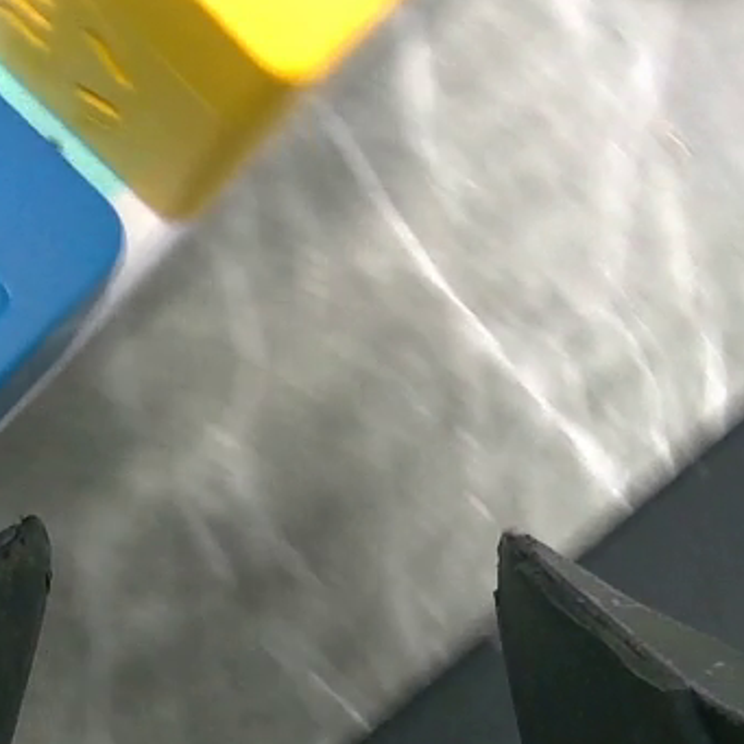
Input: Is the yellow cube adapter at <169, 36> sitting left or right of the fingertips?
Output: Pretty sure it's left.
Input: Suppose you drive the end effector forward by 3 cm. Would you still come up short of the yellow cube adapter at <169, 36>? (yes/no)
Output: no
